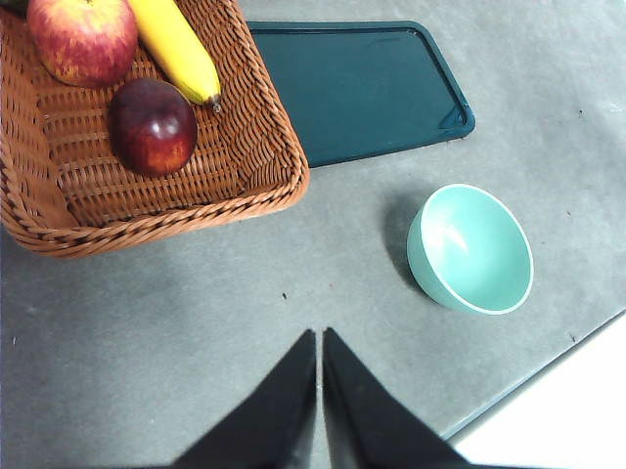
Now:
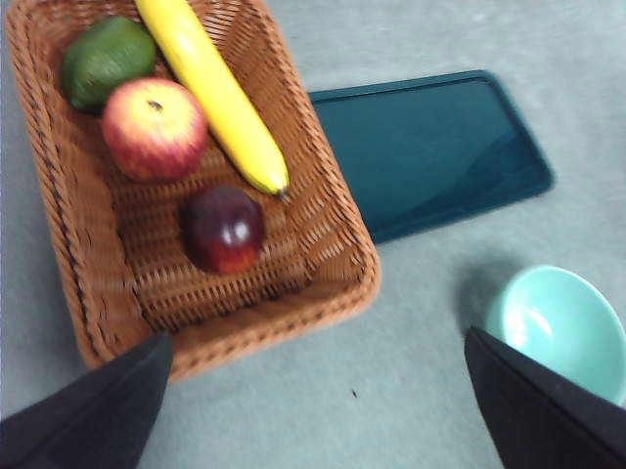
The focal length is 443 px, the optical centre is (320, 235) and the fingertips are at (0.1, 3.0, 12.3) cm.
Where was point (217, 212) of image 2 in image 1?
[146, 101]
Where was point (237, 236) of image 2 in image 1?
[167, 127]
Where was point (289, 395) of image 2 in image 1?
[219, 293]
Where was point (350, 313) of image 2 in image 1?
[277, 205]
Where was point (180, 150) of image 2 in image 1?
[108, 43]
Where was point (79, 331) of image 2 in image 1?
[0, 200]
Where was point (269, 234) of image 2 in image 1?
[201, 144]
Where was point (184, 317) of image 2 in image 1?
[112, 213]
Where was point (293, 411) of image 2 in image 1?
[224, 308]
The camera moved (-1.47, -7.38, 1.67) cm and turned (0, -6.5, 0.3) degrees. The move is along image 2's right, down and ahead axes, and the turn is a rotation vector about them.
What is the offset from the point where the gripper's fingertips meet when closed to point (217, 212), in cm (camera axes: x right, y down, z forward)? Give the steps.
In image 1: (146, 101)
Lens distortion: small
Corrected for the turn = (146, 101) rotated by (0, 6.5, -0.3) degrees = (201, 107)
Parallax in y = 107 - 212 = -105 px
Pixels from centre = 107 - 235 = -128 px
Depth = (focal length × move down - pixels from centre × move ahead) / parallax = (443 × (-7.38) - (-128) × 1.67) / (-105) = (-3269.34 - (-213.76)) / (-105) = -3055.58 / (-105) = 29.1 cm
Right of the camera = (x - centre x) × depth / focal length = (217 - 320) × 29.1 / 443 = -6.8 cm
Down from the camera = (y - centre y) × depth / focal length = (212 - 235) × 29.1 / 443 = -1.5 cm
From the fingertips = (right, down, depth) - fingertips = (-6.8, -1.5, 29.1) - (0.1, 3.0, 12.3) = (-6.9, -4.5, 16.8) cm
If I closed now, would that point be between the fingertips? no
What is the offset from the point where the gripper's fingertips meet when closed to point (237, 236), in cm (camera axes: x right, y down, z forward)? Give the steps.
In image 1: (167, 127)
Lens distortion: small
Corrected for the turn = (167, 127) rotated by (0, 6.5, -0.3) degrees = (221, 131)
Parallax in y = 131 - 236 = -105 px
Pixels from centre = 131 - 235 = -104 px
Depth = (focal length × move down - pixels from centre × move ahead) / parallax = (443 × (-7.38) - (-104) × 1.67) / (-105) = (-3269.34 - (-173.68)) / (-105) = -3095.66 / (-105) = 29.5 cm
Right of the camera = (x - centre x) × depth / focal length = (237 - 320) × 29.5 / 443 = -5.5 cm
Down from the camera = (y - centre y) × depth / focal length = (236 - 235) × 29.5 / 443 = 0.1 cm
From the fingertips = (right, down, depth) - fingertips = (-5.5, 0.1, 29.5) - (0.1, 3.0, 12.3) = (-5.6, -2.9, 17.2) cm
If I closed now, would that point be between the fingertips? no
